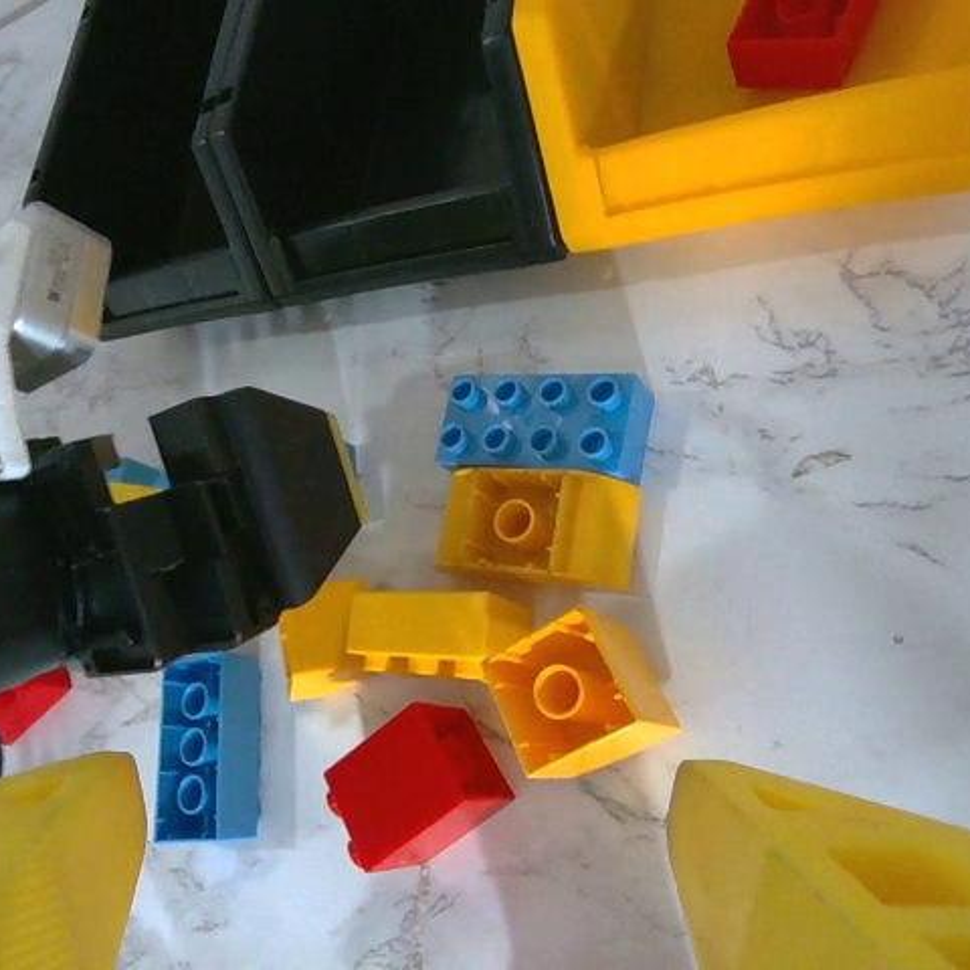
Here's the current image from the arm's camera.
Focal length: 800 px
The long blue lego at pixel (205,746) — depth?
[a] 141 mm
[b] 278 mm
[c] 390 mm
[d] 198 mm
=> b
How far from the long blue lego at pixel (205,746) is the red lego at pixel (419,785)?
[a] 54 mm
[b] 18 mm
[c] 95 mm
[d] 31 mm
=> c
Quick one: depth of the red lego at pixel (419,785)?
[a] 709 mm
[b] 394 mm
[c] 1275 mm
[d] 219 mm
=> d
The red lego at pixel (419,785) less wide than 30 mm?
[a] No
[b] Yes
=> a
